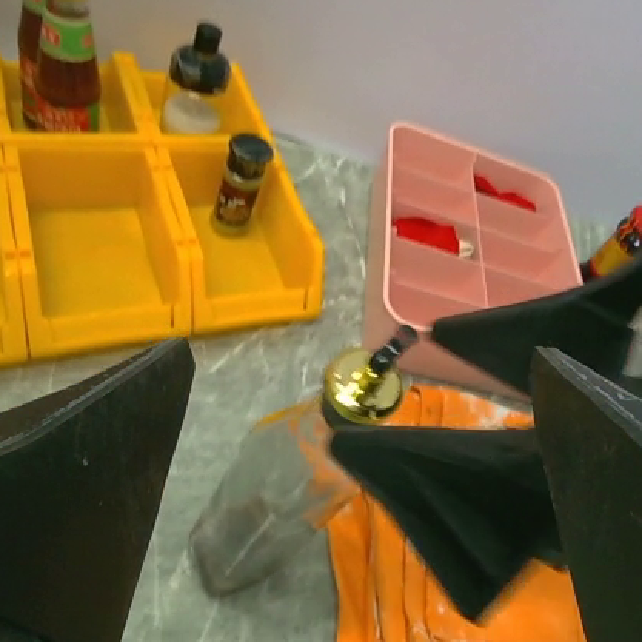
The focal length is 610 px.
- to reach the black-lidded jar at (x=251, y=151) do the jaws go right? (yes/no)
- no
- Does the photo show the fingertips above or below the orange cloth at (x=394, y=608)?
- above
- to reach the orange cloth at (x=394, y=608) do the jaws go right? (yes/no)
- yes
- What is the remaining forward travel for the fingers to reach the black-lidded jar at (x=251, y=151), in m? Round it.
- 0.36 metres
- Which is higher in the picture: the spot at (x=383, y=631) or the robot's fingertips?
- the robot's fingertips
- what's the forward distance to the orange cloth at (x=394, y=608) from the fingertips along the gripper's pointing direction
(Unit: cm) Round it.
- 1 centimetre
